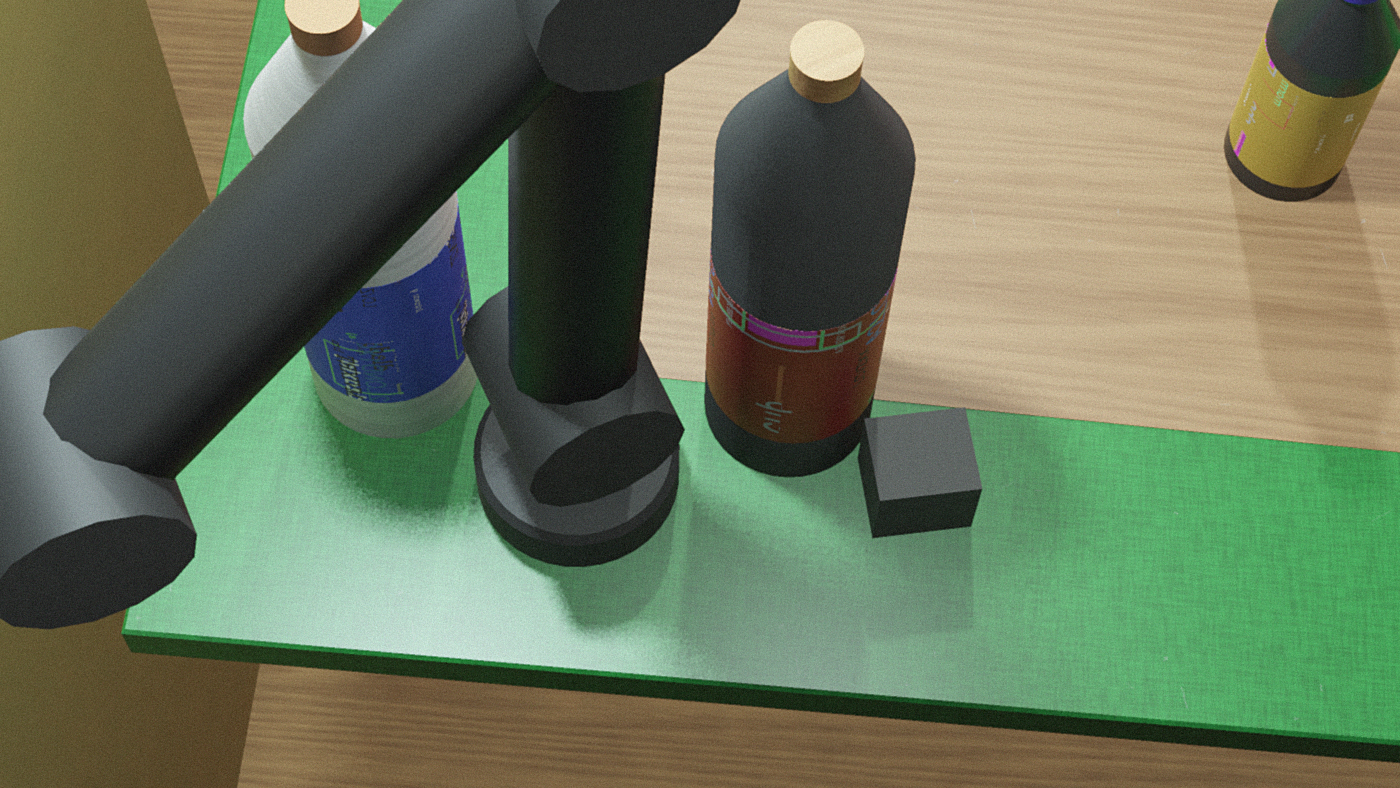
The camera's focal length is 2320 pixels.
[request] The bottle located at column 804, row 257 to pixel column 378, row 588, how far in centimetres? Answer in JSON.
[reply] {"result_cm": 30.6}
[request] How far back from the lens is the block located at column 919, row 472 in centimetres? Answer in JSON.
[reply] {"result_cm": 115.2}
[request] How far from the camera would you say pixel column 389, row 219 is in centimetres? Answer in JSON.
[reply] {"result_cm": 82.9}
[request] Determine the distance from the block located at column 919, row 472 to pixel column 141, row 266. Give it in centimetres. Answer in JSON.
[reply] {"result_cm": 69.3}
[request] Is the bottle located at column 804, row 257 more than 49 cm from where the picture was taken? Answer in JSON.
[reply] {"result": true}
